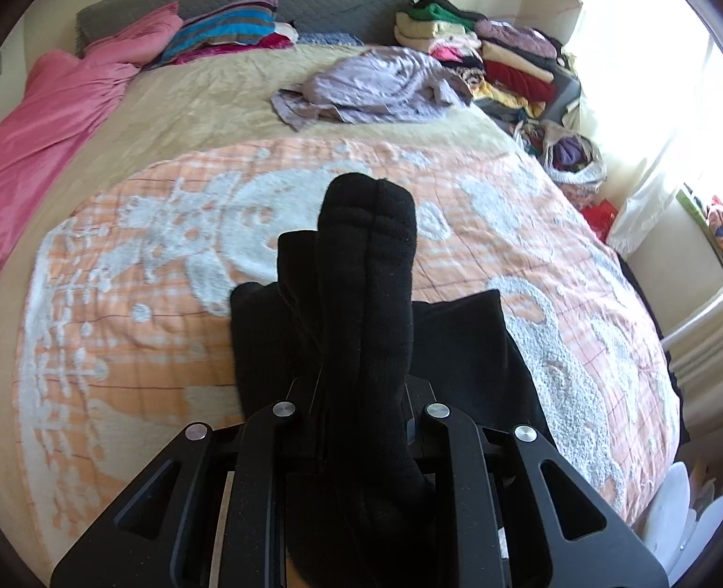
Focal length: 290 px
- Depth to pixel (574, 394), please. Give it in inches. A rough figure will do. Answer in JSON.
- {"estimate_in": 10}
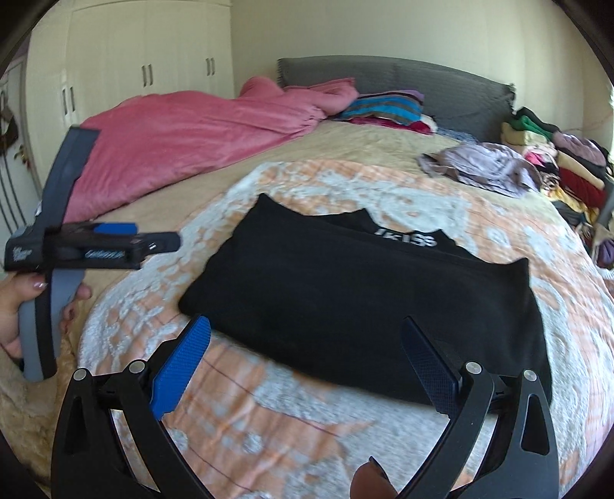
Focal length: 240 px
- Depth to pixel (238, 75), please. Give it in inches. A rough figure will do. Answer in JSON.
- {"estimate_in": 84}
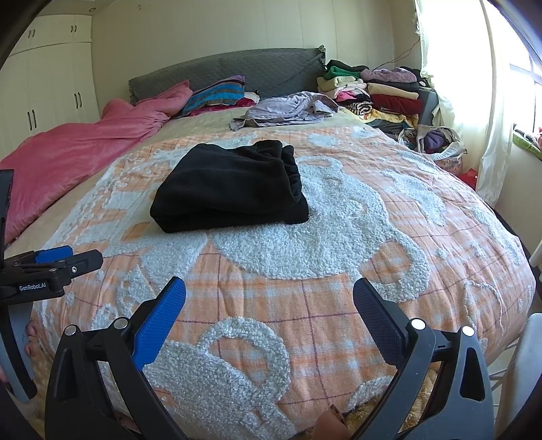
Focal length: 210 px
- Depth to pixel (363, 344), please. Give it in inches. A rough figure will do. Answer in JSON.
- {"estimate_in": 5}
